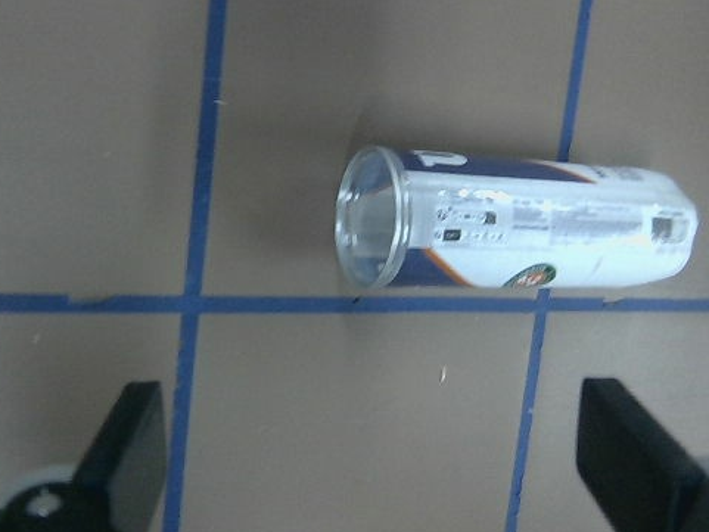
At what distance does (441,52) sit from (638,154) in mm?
172

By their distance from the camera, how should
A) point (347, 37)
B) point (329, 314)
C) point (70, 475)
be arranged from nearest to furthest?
point (70, 475) < point (347, 37) < point (329, 314)

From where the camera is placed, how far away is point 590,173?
40.4 centimetres

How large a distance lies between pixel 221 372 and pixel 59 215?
0.123 metres

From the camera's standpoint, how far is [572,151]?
0.464 m

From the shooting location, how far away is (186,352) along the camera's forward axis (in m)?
0.381

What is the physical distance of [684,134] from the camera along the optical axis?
500mm

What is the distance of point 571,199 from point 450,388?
14.9cm

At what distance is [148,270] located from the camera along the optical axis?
1.194 ft

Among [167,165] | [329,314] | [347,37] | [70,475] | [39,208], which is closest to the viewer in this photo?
[70,475]

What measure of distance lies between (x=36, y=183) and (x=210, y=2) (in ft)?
0.423

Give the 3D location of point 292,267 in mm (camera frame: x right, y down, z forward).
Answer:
(-36, 1, 398)

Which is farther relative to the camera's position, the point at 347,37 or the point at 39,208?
the point at 347,37

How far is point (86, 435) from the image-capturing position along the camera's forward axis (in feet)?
1.201

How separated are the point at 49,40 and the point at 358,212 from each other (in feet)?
0.606

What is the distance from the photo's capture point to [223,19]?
35.6 centimetres

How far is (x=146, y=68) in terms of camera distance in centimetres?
34.5

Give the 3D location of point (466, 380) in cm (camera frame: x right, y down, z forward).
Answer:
(7.3, 7.5, 46.1)

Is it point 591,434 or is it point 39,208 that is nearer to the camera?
point 591,434

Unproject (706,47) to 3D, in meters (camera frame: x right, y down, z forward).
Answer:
(0.250, -0.155, 0.494)

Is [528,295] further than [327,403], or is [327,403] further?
[528,295]

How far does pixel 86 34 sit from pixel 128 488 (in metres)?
0.276

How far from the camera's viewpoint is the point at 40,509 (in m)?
0.098
